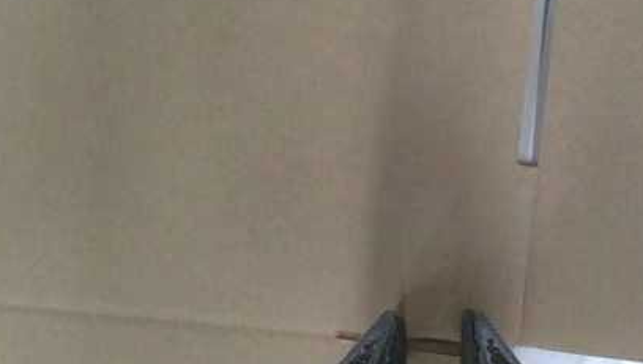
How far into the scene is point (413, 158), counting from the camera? 145 mm
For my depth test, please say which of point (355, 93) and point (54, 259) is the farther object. Point (54, 259)
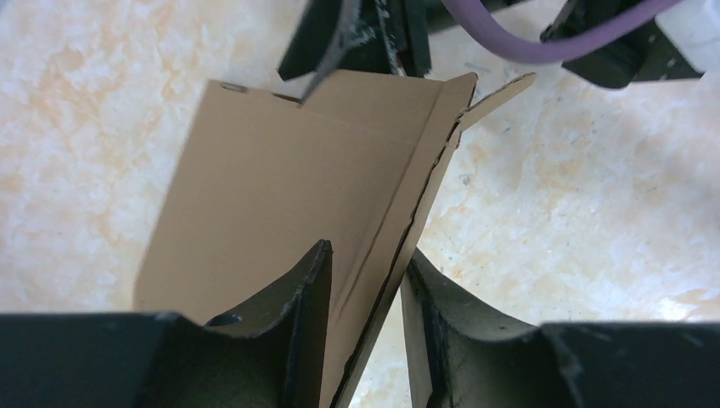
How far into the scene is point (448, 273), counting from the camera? 347 mm
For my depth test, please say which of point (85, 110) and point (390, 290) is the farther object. Point (85, 110)
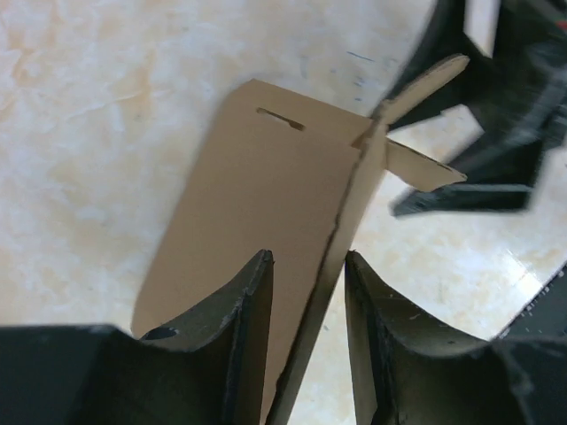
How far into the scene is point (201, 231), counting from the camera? 318 mm
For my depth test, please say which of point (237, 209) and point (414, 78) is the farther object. Point (237, 209)
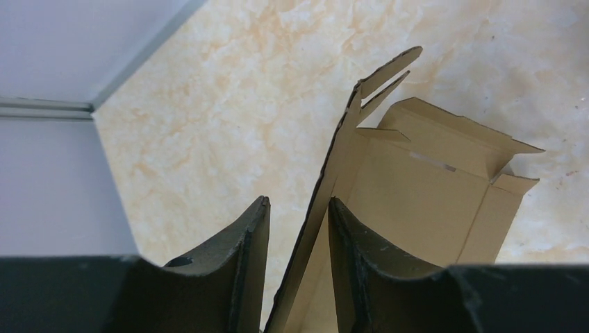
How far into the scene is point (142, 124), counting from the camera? 524 mm
